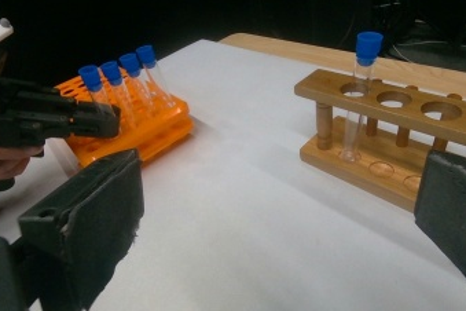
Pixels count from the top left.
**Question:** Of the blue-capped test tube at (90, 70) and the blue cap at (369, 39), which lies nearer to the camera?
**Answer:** The blue cap.

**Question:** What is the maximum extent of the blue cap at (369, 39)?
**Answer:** About 0.021m.

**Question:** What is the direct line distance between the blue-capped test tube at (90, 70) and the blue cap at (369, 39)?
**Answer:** About 0.236m.

